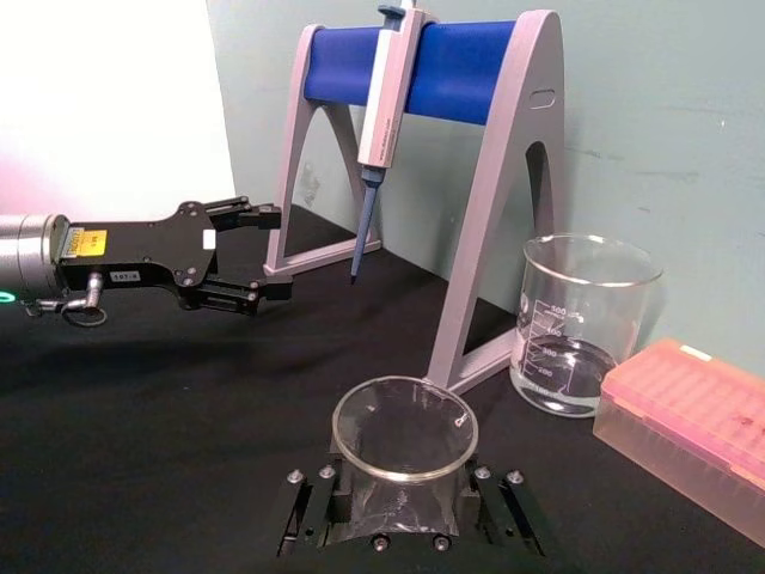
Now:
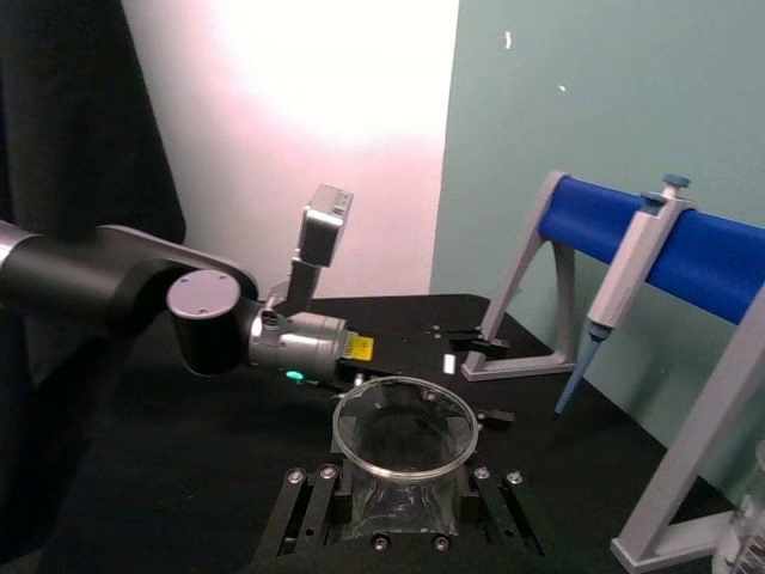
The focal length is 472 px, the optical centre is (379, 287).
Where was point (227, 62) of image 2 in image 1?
out of view
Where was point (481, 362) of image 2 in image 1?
[281, 257]
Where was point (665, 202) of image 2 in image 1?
[403, 14]
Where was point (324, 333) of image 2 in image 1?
[25, 231]
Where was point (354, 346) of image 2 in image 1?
[80, 242]
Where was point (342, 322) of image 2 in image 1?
[53, 216]
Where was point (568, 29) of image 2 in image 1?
out of view
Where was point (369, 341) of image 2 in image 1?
[102, 234]
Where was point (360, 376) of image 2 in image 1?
[95, 276]
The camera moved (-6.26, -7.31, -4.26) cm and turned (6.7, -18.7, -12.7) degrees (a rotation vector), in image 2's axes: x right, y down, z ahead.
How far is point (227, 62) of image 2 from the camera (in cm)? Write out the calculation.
In image 1: out of view, so can't triangulate
Estimated depth ≈ 93.7 cm
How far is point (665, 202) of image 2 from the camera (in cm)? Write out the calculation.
In image 1: (403, 14)
Lens distortion: small
With the camera's turn undone = (403, 14) rotated by (-6.7, 18.7, 12.7) degrees = (616, 92)
Disparity in y = 92 − 202 = -110 px
Pixels from centre = 92 − 287 = -195 px
Depth = (focal length × move down − pixels from centre × move ahead) / disparity = (472 × (-7.31) − (-195) × (-4.26)) / (-110) = (-3450.32 − 830.7) / (-110) = -4281.02 / (-110) = 38.9 cm
